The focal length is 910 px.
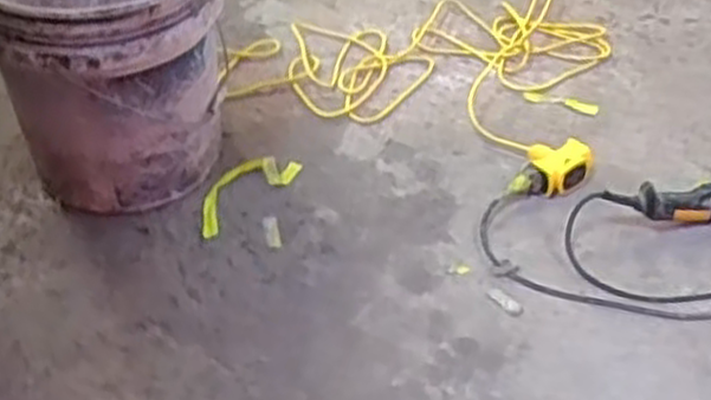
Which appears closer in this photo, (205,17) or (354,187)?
(205,17)

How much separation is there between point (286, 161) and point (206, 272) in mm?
210

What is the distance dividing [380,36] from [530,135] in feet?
1.014

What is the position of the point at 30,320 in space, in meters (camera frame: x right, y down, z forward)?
(-0.377, 0.139, 1.078)

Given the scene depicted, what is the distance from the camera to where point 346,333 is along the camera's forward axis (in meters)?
1.074

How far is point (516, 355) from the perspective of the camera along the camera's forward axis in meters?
1.032

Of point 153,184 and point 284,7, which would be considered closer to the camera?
point 153,184

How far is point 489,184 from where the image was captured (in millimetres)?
1239

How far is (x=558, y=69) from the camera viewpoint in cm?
143.0

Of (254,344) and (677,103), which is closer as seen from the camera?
(254,344)

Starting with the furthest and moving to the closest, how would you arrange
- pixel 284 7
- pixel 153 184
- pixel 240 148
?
1. pixel 284 7
2. pixel 240 148
3. pixel 153 184

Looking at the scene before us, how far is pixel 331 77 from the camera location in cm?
140.9

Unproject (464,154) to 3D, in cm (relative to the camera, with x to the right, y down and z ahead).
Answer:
(15.2, -6.4, 127.5)

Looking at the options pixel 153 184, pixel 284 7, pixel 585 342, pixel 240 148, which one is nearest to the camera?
pixel 585 342

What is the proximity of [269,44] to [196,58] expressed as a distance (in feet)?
1.139

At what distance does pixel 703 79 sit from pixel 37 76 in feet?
3.220

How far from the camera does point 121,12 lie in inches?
38.91

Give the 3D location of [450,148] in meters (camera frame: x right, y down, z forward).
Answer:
(0.134, -0.073, 1.290)

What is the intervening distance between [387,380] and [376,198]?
11.27 inches

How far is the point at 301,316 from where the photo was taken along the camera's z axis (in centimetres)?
109.2

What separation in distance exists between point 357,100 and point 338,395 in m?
0.520

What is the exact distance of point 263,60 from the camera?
143.3cm

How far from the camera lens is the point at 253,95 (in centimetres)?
136.6
